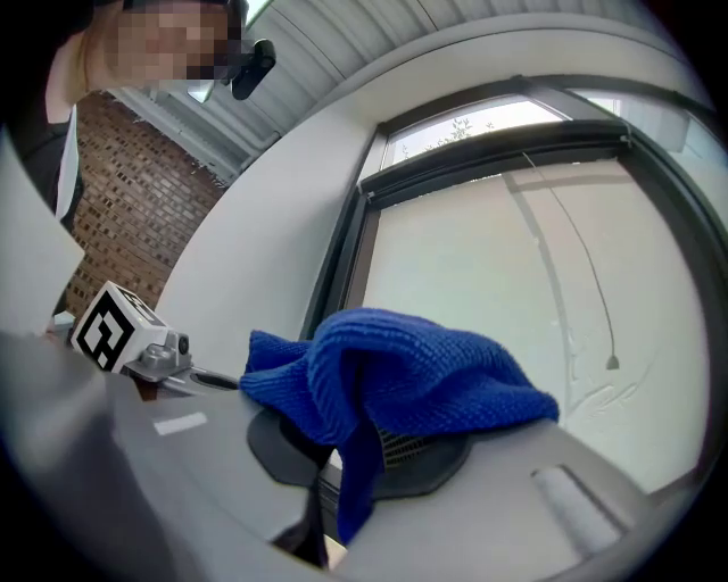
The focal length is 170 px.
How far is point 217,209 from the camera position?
247mm

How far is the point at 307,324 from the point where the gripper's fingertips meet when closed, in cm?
28.2

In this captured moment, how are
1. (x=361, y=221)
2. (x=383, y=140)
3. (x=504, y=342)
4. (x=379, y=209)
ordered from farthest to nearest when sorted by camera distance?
(x=383, y=140) → (x=379, y=209) → (x=361, y=221) → (x=504, y=342)

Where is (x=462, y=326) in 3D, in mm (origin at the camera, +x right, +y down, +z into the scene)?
(172, 69, 272)

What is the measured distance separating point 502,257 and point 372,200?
0.385 meters

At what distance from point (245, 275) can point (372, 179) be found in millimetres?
448

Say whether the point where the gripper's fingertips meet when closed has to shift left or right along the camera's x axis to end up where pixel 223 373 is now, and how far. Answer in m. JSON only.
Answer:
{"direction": "left", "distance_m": 0.240}

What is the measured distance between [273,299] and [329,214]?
305 millimetres

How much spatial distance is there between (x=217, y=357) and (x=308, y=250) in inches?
12.09

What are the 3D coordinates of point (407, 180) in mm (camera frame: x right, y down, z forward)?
(123, -300, 427)

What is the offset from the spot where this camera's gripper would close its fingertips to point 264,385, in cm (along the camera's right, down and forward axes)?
(-3.5, -1.1, -4.6)

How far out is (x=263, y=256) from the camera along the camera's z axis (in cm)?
32.3

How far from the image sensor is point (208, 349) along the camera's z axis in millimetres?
221

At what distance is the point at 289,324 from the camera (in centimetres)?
35.6

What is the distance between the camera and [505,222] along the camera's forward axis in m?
0.295

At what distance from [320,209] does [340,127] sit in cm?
48.6

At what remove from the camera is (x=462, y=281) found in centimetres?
30.6

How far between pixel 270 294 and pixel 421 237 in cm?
37.7

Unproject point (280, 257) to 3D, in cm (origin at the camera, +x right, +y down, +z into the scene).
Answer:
(-18.4, -6.6, 35.5)

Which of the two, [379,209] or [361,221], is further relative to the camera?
[379,209]

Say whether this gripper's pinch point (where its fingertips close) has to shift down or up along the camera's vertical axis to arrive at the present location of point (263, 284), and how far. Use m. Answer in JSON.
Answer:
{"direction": "up", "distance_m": 0.058}

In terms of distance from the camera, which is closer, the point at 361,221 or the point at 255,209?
the point at 255,209

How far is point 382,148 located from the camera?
820mm

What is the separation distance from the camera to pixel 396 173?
1.433 feet

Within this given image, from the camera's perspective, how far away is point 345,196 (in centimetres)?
56.0

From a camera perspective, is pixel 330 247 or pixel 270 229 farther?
pixel 330 247

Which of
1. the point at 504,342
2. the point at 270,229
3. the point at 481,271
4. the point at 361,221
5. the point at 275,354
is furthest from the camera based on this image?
the point at 361,221
